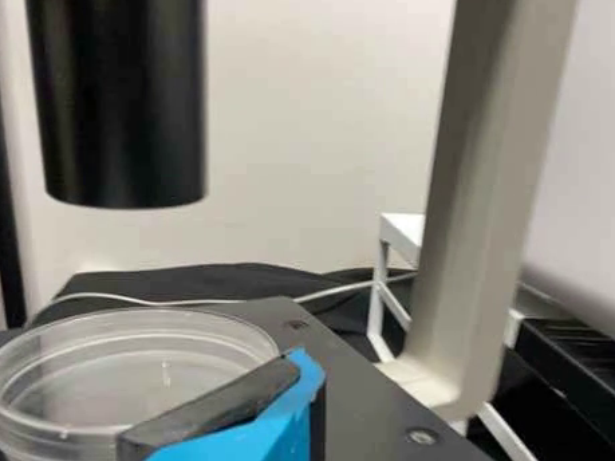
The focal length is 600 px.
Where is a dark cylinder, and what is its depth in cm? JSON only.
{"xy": [118, 55], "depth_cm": 14.7}
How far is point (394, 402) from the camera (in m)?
0.239
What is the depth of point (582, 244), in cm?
34.0
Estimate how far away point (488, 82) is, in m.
0.222
